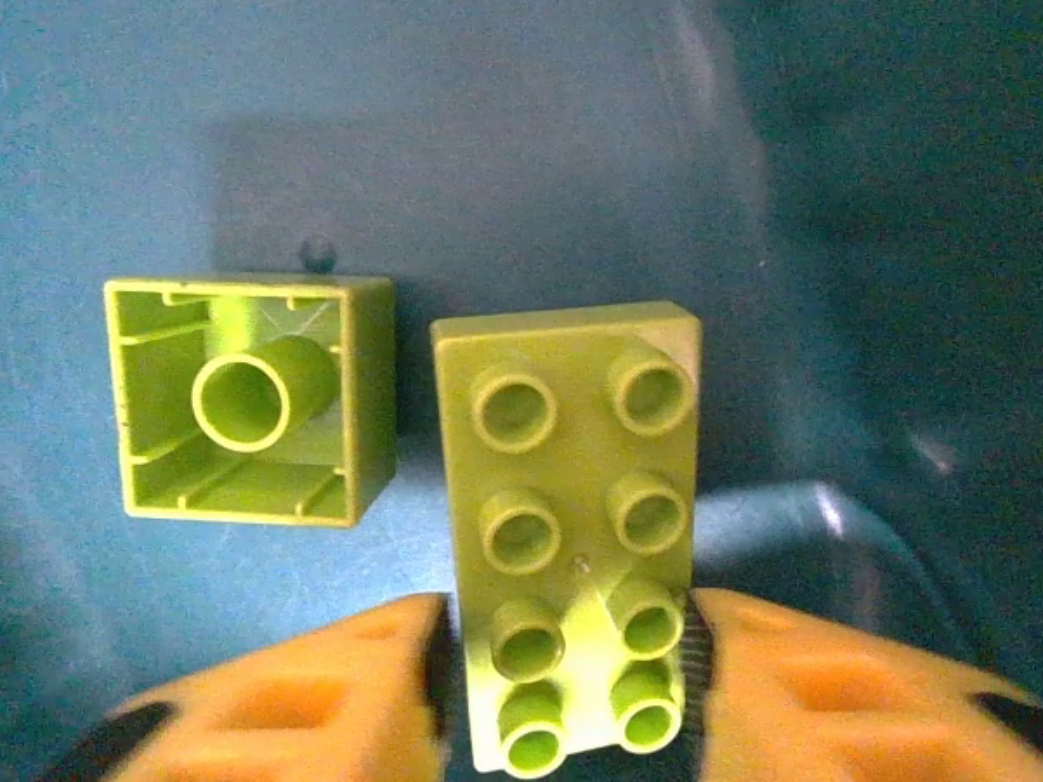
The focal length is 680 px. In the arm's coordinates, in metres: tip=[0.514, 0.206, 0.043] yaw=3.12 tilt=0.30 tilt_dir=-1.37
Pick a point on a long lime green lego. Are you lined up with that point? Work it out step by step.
Long lime green lego: pixel (564, 453)
Where the gripper would land: (569, 623)
Error right in the image: about -0.001 m
Error up in the image: about 0.024 m
Image right, in the arm's axes = (cos(yaw), sin(yaw)) = (cos(3.12), sin(3.12)) = (-1.000, 0.022)
Image up, in the arm's axes = (-sin(yaw), cos(yaw)) = (-0.022, -1.000)
Move = error right * image right + error up * image up = -0.001 * (-1.000, 0.022) + 0.024 * (-0.022, -1.000) = (0.000, -0.024) m
Goal = tip + move = (0.514, 0.206) + (0.000, -0.024) = (0.514, 0.182) m
Length of the move = sqrt(0.000^2 + (-0.024)^2) = 0.024 m
Lined up (within 0.02 m)? 0.024 >= 0.02, so no
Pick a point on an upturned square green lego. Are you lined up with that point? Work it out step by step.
Upturned square green lego: pixel (252, 401)
Where the gripper would land: (569, 623)
Error right in the image: about -0.044 m
Error up in the image: about 0.031 m
Image right, in the arm's axes = (cos(yaw), sin(yaw)) = (cos(3.12), sin(3.12)) = (-1.000, 0.022)
Image up, in the arm's axes = (-sin(yaw), cos(yaw)) = (-0.022, -1.000)
Move = error right * image right + error up * image up = -0.044 * (-1.000, 0.022) + 0.031 * (-0.022, -1.000) = (0.043, -0.032) m
Goal = tip + move = (0.514, 0.206) + (0.043, -0.032) = (0.557, 0.174) m
Length of the move = sqrt(0.043^2 + (-0.032)^2) = 0.054 m
Lined up (within 0.02 m)? 0.054 >= 0.02, so no
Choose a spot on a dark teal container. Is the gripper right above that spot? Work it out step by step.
Dark teal container: pixel (521, 123)
Where the gripper would land: (569, 623)
Error right in the image: about -0.008 m
Error up in the image: about 0.070 m
Image right, in the arm's axes = (cos(yaw), sin(yaw)) = (cos(3.12), sin(3.12)) = (-1.000, 0.022)
Image up, in the arm's axes = (-sin(yaw), cos(yaw)) = (-0.022, -1.000)
Move = error right * image right + error up * image up = -0.008 * (-1.000, 0.022) + 0.070 * (-0.022, -1.000) = (0.006, -0.070) m
Goal = tip + move = (0.514, 0.206) + (0.006, -0.070) = (0.520, 0.136) m
Length of the move = sqrt(0.006^2 + (-0.070)^2) = 0.070 m
Lined up (within 0.02 m)? 0.070 >= 0.02, so no
